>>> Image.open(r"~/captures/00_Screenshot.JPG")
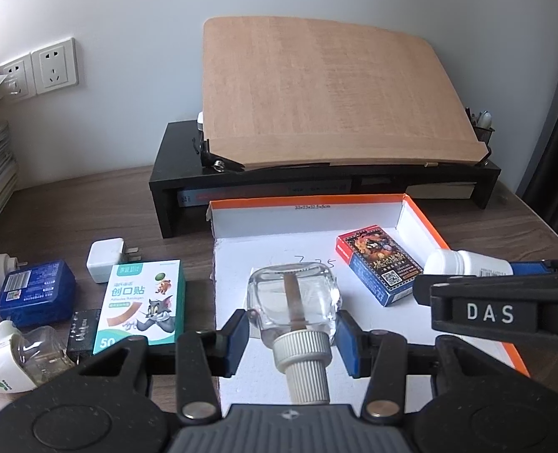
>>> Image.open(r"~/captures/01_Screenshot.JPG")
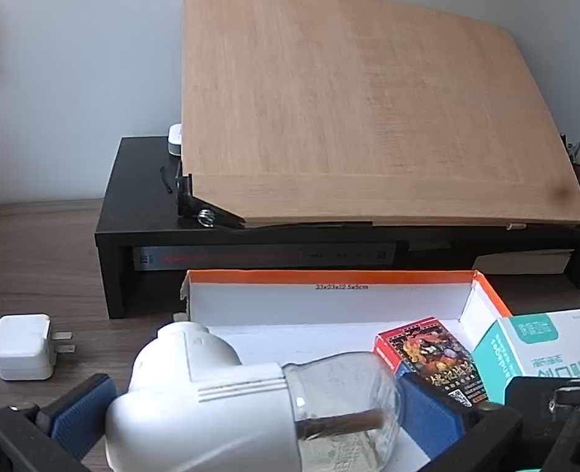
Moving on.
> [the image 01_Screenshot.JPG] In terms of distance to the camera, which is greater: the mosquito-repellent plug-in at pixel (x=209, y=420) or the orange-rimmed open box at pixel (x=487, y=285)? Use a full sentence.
In terms of distance to the camera, between the mosquito-repellent plug-in at pixel (x=209, y=420) and the orange-rimmed open box at pixel (x=487, y=285) the larger belongs to the orange-rimmed open box.
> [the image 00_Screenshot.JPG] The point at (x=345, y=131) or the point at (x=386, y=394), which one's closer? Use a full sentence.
Between the point at (x=345, y=131) and the point at (x=386, y=394), the nearer to the camera turns out to be the point at (x=386, y=394).
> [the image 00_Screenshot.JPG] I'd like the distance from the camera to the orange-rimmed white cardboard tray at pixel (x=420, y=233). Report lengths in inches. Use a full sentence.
Seen from the camera, the orange-rimmed white cardboard tray at pixel (x=420, y=233) lies at a depth of 13 inches.
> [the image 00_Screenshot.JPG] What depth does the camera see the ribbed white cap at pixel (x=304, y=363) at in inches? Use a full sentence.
By my estimate, the ribbed white cap at pixel (x=304, y=363) is 5 inches from the camera.
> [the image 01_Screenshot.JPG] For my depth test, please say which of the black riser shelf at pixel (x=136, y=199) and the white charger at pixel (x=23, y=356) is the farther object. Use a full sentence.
Between the black riser shelf at pixel (x=136, y=199) and the white charger at pixel (x=23, y=356), the object deeper in the scene is the black riser shelf.
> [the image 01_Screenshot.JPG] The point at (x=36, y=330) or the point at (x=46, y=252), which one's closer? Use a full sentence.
Of the point at (x=46, y=252) and the point at (x=36, y=330), the one in front from the camera's view is the point at (x=36, y=330).
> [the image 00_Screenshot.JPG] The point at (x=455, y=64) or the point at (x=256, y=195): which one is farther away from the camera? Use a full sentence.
Seen from the camera, of the point at (x=455, y=64) and the point at (x=256, y=195) the further one is the point at (x=455, y=64).
